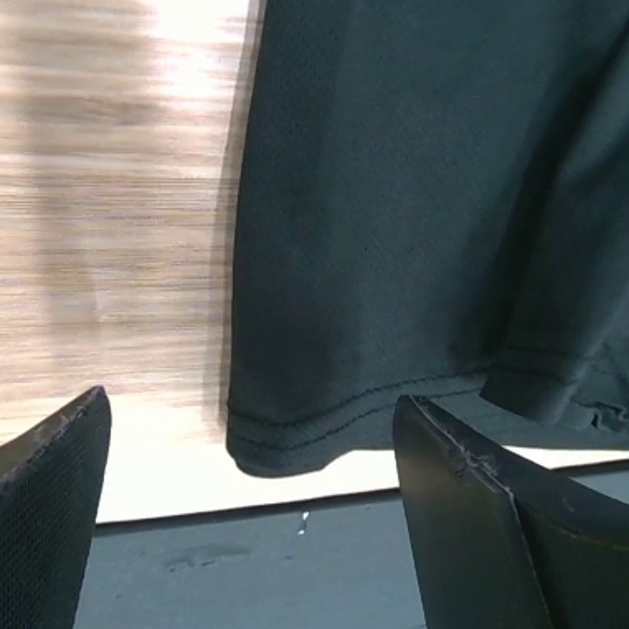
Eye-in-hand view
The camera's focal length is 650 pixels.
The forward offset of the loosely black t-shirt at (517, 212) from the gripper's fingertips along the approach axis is 55 millimeters.
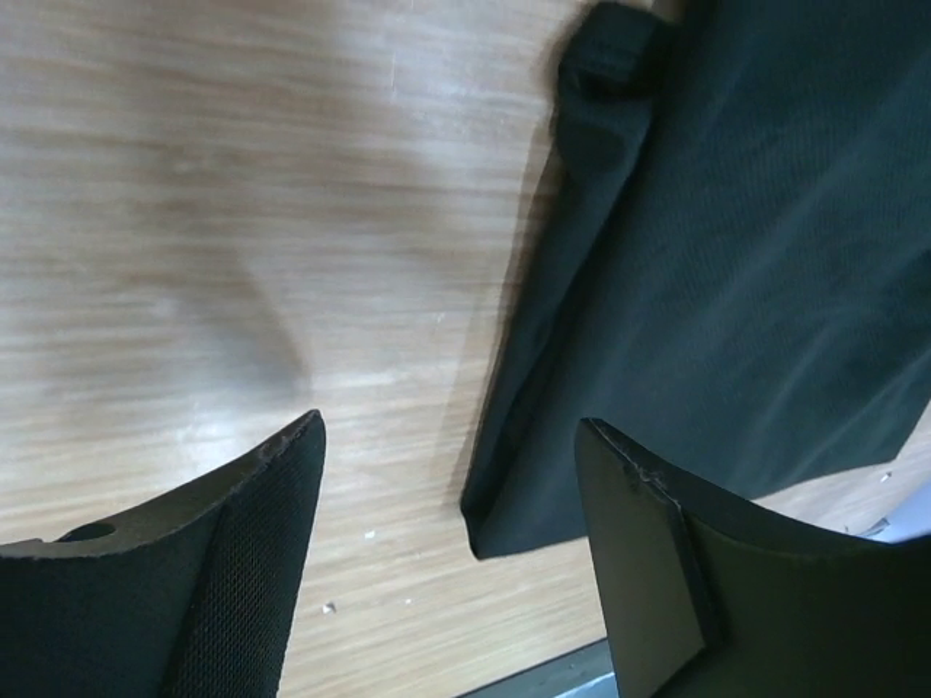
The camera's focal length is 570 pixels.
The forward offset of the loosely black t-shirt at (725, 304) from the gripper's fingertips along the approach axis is 45 millimeters.
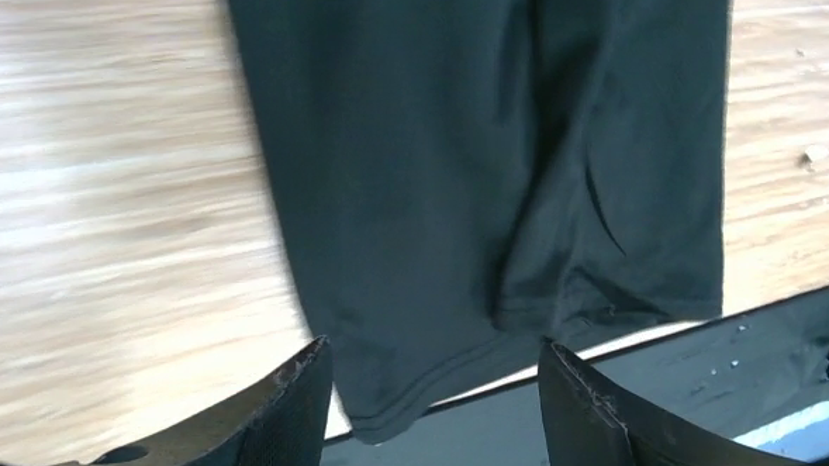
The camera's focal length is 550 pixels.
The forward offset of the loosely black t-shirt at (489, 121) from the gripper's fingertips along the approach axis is 104 millimeters.
